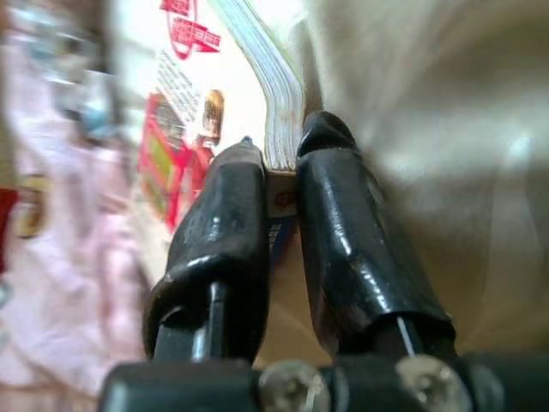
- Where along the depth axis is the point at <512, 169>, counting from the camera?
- 8.3 centimetres
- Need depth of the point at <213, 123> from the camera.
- 13.7 centimetres
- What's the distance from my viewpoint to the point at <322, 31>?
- 10.2 centimetres
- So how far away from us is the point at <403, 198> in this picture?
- 9.4 centimetres
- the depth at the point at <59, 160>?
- 38.8 centimetres
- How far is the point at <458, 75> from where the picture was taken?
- 8.6 centimetres
